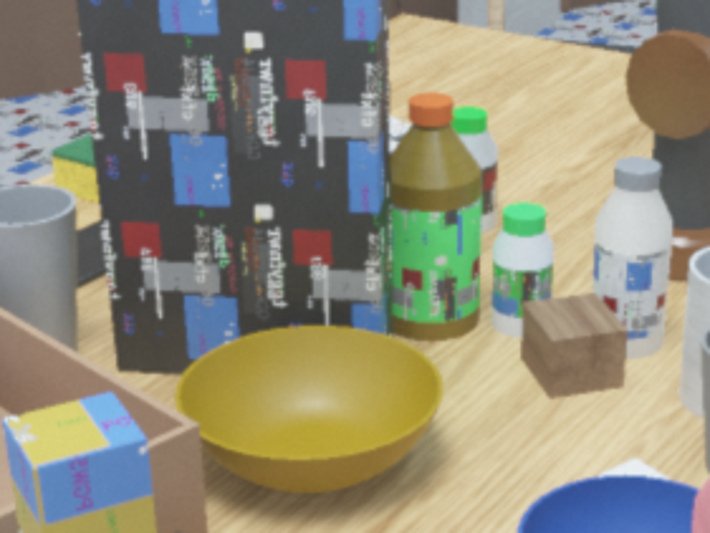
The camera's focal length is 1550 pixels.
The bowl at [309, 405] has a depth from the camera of 38.6 inches.
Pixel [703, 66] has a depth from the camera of 42.4 inches.
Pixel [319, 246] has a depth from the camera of 38.7 inches.
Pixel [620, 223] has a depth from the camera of 39.8 inches.
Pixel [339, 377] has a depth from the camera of 38.8 inches.
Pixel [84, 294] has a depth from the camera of 45.4 inches.
